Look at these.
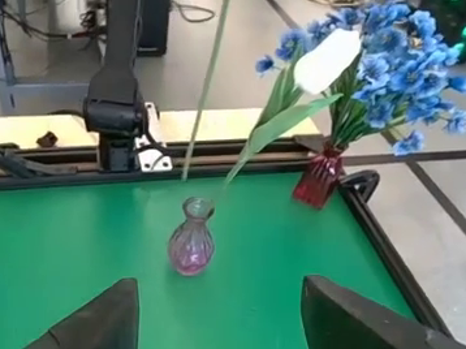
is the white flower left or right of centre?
right

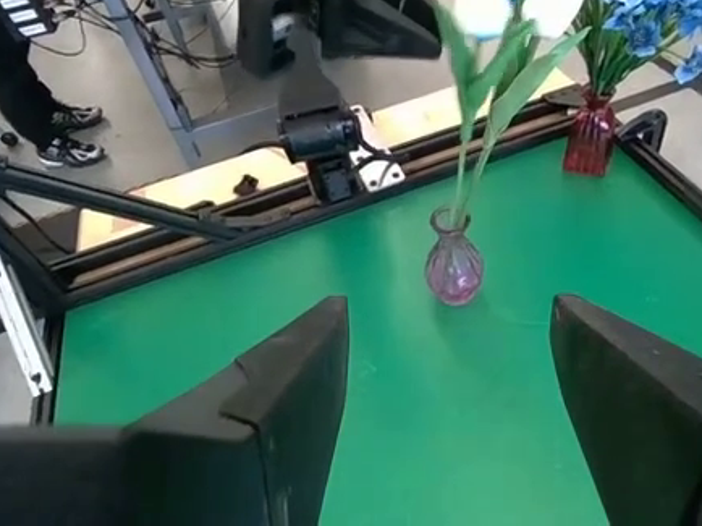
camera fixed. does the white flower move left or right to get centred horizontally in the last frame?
left

